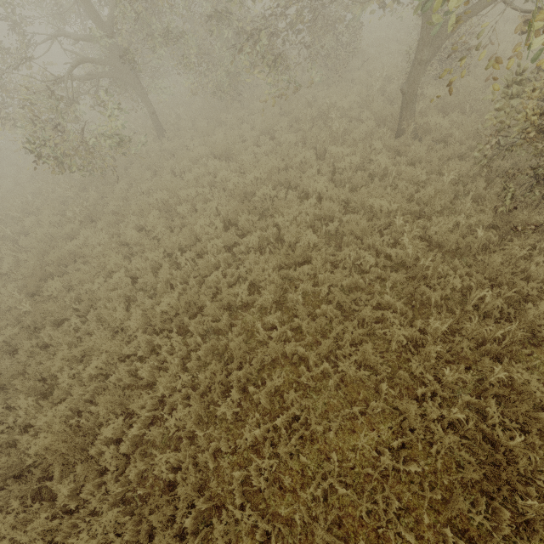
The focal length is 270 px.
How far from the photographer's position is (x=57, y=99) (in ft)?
24.3

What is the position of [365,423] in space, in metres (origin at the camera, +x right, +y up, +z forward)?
(1.54, -2.49, 4.46)

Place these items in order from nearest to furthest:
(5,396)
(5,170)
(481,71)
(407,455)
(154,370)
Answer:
(407,455) < (154,370) < (5,396) < (481,71) < (5,170)

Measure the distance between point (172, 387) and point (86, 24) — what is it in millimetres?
16408

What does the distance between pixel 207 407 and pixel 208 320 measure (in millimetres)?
1807

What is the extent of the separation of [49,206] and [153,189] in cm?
426

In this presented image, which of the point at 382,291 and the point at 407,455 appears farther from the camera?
the point at 382,291

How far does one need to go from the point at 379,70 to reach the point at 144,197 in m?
9.84

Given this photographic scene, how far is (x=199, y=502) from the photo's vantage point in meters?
4.23

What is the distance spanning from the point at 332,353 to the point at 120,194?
9.45 meters

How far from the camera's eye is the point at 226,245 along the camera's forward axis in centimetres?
781

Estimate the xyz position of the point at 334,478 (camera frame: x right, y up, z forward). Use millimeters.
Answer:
(979, -3243, 4262)

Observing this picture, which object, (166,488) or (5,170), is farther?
(5,170)

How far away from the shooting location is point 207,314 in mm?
6086

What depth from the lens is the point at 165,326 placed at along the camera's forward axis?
6.38m

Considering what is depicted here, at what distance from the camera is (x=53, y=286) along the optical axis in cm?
768

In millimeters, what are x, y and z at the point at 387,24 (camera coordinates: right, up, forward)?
(5796, 12468, 13688)

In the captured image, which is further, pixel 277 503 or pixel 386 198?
pixel 386 198

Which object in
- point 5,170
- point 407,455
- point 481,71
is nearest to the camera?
point 407,455

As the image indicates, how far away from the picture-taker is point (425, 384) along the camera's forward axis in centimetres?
470

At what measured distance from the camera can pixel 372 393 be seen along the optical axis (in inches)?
189

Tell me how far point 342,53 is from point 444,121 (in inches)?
216

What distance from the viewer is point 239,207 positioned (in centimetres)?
764
